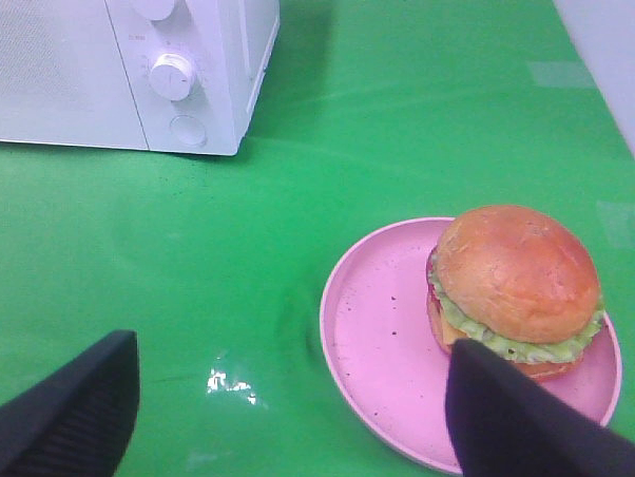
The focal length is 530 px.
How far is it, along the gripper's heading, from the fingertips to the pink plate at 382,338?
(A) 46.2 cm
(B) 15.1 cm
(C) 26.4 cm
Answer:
(C)
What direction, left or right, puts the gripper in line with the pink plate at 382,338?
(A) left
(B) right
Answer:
(B)
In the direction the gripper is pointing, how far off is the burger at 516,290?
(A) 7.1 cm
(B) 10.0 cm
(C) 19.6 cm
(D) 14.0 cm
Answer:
(C)
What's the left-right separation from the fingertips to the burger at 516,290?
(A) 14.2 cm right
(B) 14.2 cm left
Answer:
(A)
